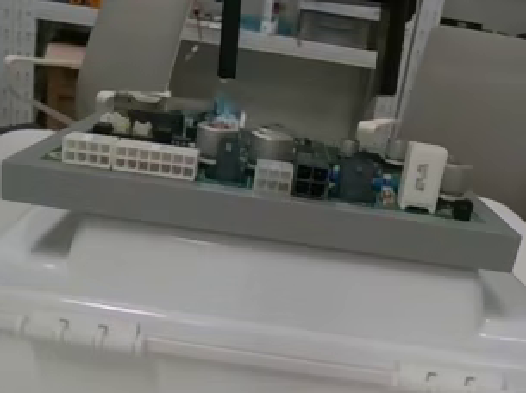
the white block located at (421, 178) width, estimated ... 1.5 centimeters
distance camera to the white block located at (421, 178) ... 26.4 centimeters
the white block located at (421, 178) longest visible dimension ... 2.4 centimeters
